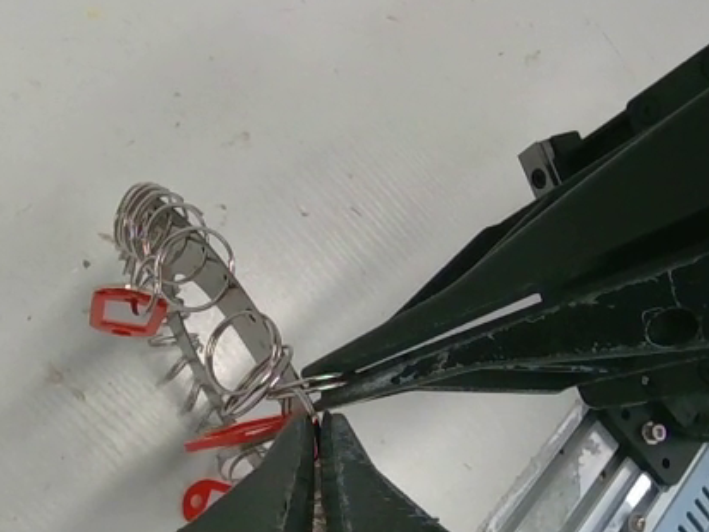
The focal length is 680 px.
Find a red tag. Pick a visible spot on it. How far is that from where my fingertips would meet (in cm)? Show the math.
Where the fingertips would meet: at (322, 424), depth ≈ 14.9 cm
Red tag: at (196, 489), depth ≈ 30.9 cm
Forward = object depth − fingertip depth = 30.9 − 14.9 = 16.0 cm
Right of the fingertips ≈ -5.8 cm
Down from the fingertips ≈ 4.9 cm
Distance = √(forward² + right² + down²) = √(16.0² + (-5.8)² + 4.9²) = 17.7 cm
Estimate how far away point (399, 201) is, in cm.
37.4
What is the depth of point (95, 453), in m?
0.297
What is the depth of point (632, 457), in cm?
40.3
